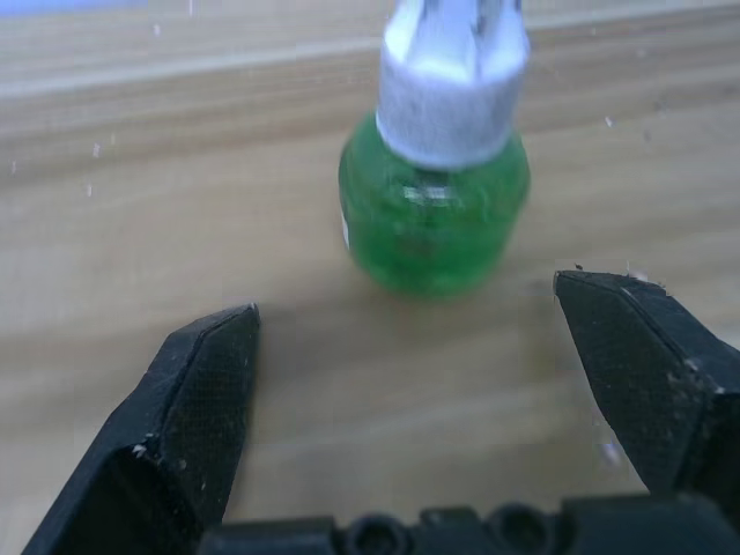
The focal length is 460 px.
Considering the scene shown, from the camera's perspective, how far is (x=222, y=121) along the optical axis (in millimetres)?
147

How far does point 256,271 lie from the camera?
0.117 metres

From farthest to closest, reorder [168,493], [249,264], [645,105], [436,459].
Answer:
[645,105] → [249,264] → [436,459] → [168,493]

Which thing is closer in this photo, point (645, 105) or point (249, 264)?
point (249, 264)

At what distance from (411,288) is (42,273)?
95 millimetres

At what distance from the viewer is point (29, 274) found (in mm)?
116

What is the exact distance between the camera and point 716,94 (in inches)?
6.13

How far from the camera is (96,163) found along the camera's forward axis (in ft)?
0.450

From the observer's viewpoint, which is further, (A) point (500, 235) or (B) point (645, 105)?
(B) point (645, 105)

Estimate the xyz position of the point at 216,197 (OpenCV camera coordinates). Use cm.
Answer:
(-4.4, -2.2, 13.0)

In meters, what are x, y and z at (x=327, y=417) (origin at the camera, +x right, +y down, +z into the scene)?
(-0.009, 0.031, 0.099)

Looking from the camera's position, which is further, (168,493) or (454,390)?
(454,390)

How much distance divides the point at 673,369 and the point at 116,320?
114 millimetres

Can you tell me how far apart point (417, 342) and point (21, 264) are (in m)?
0.105

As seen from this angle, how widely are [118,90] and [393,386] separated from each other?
0.453ft

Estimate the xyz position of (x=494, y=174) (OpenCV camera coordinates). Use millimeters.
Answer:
(24, -20, 89)

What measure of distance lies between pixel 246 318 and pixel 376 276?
0.109 ft

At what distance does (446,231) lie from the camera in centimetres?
9.2

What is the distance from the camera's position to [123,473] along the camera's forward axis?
0.060 meters

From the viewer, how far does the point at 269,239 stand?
12.2 cm

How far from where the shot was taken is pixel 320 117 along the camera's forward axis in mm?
148

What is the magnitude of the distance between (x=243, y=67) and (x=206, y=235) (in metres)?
0.074

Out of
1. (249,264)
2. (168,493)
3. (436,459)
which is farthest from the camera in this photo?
(249,264)
